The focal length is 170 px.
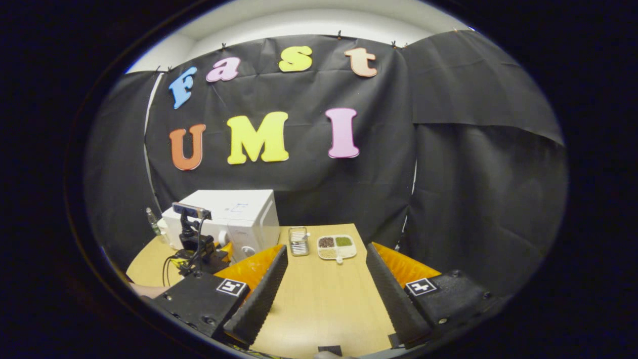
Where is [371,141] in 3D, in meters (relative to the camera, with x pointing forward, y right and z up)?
(0.842, 0.289, 0.240)

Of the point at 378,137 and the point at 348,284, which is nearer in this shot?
the point at 348,284

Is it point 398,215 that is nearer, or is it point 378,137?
point 378,137

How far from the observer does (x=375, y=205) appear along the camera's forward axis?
922mm

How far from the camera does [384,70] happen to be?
0.705m

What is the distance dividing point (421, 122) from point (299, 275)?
101.7 centimetres

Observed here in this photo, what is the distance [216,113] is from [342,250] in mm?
1067

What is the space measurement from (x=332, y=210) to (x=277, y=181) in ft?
1.210

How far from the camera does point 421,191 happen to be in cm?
80.9

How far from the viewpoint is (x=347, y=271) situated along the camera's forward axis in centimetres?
49.2

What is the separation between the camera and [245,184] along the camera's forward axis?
2.873 ft

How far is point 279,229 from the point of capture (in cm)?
75.1

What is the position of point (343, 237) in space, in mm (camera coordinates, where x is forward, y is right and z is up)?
(693, 110, -301)

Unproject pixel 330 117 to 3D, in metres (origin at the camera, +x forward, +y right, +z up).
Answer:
(0.797, 0.057, 0.369)

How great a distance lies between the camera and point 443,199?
0.636 metres

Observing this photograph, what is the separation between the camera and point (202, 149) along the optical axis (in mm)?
779

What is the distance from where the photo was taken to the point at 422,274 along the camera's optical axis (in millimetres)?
74

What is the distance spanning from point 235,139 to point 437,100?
3.702 feet

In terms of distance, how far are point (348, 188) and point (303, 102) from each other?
23.67 inches

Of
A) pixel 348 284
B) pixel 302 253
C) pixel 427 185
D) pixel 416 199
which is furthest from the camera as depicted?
pixel 416 199

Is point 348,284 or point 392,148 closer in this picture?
point 348,284

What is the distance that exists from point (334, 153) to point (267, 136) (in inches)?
14.89

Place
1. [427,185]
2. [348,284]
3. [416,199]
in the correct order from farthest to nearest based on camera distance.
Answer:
[416,199] → [427,185] → [348,284]
